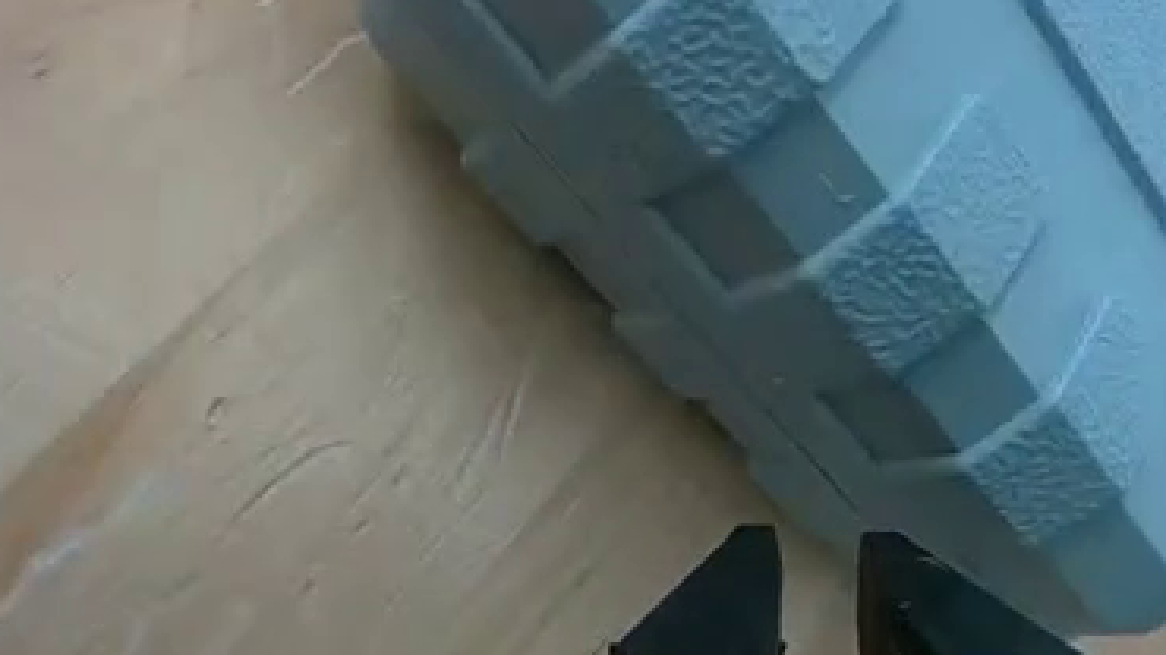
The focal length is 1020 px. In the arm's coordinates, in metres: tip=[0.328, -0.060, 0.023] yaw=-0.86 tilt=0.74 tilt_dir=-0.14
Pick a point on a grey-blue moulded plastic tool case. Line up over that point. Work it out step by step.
Grey-blue moulded plastic tool case: pixel (931, 89)
Where the gripper would land: (663, 561)
Offset right in the image ≈ -0.004 m
Offset up in the image ≈ 0.044 m
Image right, in the arm's axes = (cos(yaw), sin(yaw)) = (cos(-0.86), sin(-0.86)) = (0.652, -0.758)
Image up, in the arm's axes = (-sin(yaw), cos(yaw)) = (0.758, 0.652)
Move = offset right × image right + offset up × image up = -0.004 × (0.652, -0.758) + 0.044 × (0.758, 0.652) = (0.031, 0.032) m
New position = tip + move = (0.328, -0.060) + (0.031, 0.032) = (0.359, -0.028) m
Distance to move = √(0.031² + 0.032²) = 0.045 m
Lined up already (within 0.02 m)? 0.045 ≥ 0.02, so no
